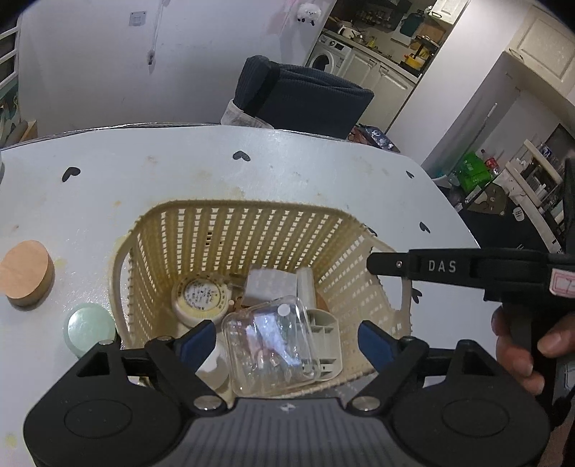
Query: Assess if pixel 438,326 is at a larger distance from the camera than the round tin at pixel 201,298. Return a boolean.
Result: True
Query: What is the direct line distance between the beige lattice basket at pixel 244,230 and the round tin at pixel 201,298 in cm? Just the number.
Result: 6.9
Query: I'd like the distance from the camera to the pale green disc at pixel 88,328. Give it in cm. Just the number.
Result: 17.1
